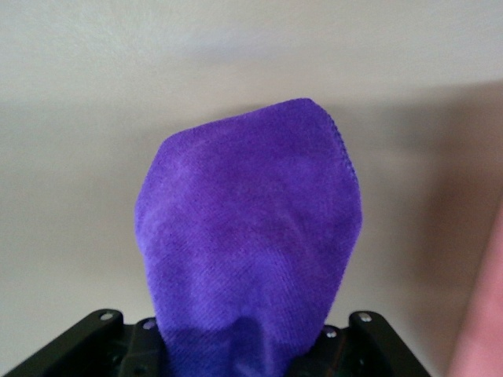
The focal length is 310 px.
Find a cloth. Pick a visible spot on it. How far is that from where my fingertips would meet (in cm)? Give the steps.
Where the fingertips would meet: pixel (233, 300), depth ≈ 16.4 cm
Cloth: pixel (248, 208), depth ≈ 11.6 cm
Ahead = object depth - fingertip depth = 11.6 - 16.4 = -4.8 cm
Right of the fingertips ≈ 0.9 cm
Down from the fingertips ≈ -5.3 cm
Distance = √(ahead² + right² + down²) = √((-4.8)² + 0.9² + (-5.3)²) = 7.2 cm
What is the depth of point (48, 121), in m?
0.205
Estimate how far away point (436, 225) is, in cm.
22.4
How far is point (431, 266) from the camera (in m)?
0.238
